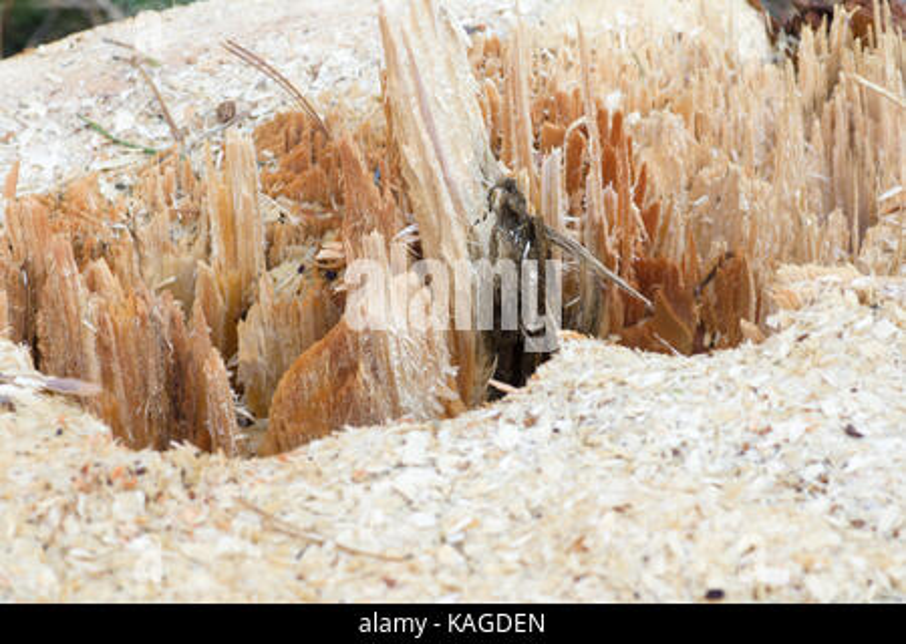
Euclidean distance the dry grass blade seen at (313, 536) to the pine needle seen at (117, 139) (inches): 14.4
farther from lens, the pine needle seen at (117, 139) or point (882, 552): pine needle seen at (117, 139)
closer: the dry grass blade seen at (313, 536) or point (228, 256): dry grass blade seen at (313, 536)
measured depth of point (476, 264) (inches): 20.4
camera range to point (421, 133) (inches): 20.4
